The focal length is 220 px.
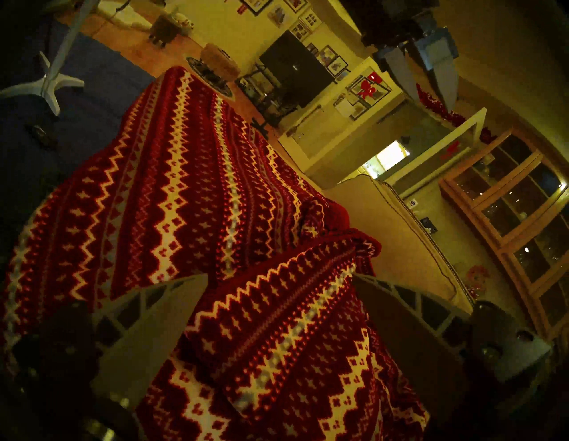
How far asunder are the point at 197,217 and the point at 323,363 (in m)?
0.194

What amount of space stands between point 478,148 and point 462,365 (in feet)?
9.201

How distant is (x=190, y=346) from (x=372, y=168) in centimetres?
457.2

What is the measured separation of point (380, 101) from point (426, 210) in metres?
1.983

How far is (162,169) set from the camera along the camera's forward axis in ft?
0.795

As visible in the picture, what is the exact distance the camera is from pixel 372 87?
3.241 m

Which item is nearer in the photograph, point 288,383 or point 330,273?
point 288,383

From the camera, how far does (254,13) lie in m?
3.622

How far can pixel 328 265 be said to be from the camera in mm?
288

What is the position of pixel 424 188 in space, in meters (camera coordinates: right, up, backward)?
(1.612, 0.338, -2.268)

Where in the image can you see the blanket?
(185,199)

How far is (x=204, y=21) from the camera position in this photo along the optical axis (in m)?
3.516

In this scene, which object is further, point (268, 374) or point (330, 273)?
point (330, 273)

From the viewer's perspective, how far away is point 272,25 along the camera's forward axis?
3.867 m

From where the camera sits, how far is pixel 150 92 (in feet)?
1.079

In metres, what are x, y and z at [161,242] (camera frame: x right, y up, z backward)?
(-0.112, -0.023, -0.197)

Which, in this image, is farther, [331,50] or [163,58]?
[331,50]

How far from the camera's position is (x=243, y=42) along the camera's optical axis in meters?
3.979
